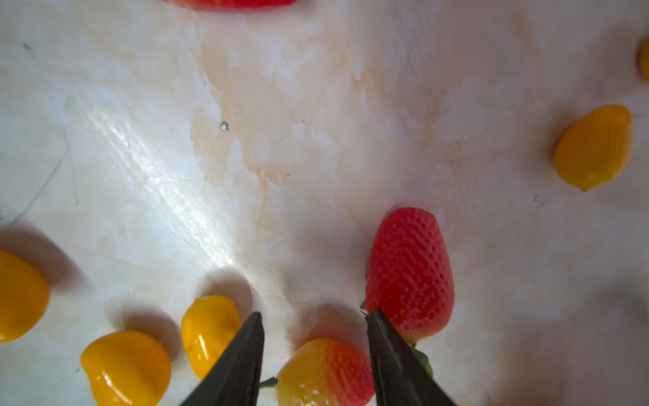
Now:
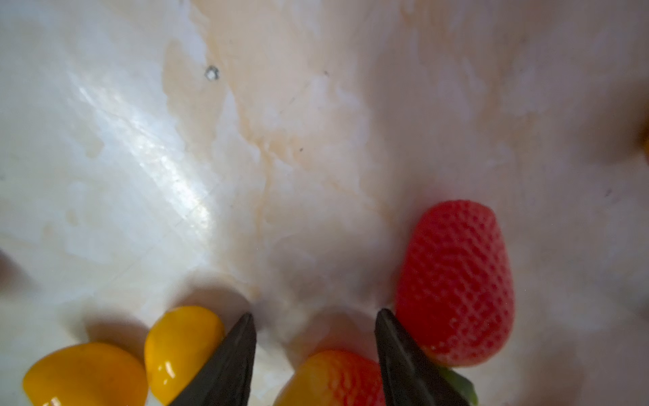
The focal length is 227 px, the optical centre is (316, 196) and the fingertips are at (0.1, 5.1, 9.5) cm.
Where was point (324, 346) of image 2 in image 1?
[316, 332]
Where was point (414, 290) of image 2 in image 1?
[376, 276]
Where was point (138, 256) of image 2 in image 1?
[168, 260]
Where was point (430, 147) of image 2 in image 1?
[384, 169]
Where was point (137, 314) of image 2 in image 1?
[163, 307]
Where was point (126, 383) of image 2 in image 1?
[155, 362]
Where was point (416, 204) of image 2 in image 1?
[379, 212]
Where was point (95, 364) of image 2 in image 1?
[133, 346]
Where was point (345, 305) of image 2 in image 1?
[330, 297]
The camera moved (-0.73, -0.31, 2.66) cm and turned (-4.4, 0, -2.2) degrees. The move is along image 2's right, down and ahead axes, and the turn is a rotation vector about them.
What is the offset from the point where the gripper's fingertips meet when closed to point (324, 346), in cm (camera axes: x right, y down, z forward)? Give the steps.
Same point in image 1: (316, 332)
Lens distortion: small
Without the rotation = (316, 332) rotated by (4.4, 0, 2.2) degrees = (311, 309)
Shift in y = 309 − 346 = -37 px
Pixels from centre = 309 − 196 = 113 px
Depth = (focal length × move down − pixels from centre × move ahead) ÷ shift = (227 × (-0.31) − 113 × 2.66) ÷ (-37) = (-70.37 − 300.58) ÷ (-37) = -370.95 ÷ (-37) = 10.0 cm
Right of the camera ≈ 0.3 cm
Down from the camera ≈ 6.2 cm
From the fingertips = (right, down, depth) − fingertips = (0.3, 6.2, 10.0) − (0.1, 5.1, 9.5) = (0.2, 1.1, 0.5) cm
Between the fingers? maybe
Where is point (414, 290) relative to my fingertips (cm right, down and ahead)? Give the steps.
Same point in image 1: (376, 276)
Lens distortion: small
Without the rotation = (376, 276) rotated by (4.4, 0, 2.2) degrees = (372, 259)
Shift in x = 372 − 414 = -42 px
Pixels from centre = 372 − 316 = 56 px
Depth = (focal length × move right − pixels from centre × move ahead) ÷ shift = (227 × (-0.73) − 56 × 2.66) ÷ (-42) = (-165.71 − 148.96) ÷ (-42) = -314.67 ÷ (-42) = 7.5 cm
Right of the camera ≈ 3.2 cm
Down from the camera ≈ 2.9 cm
From the fingertips = (right, down, depth) − fingertips = (3.2, 2.9, 7.5) − (0.1, 5.1, 9.5) = (3.1, -2.2, -2.0) cm
Between the fingers? no
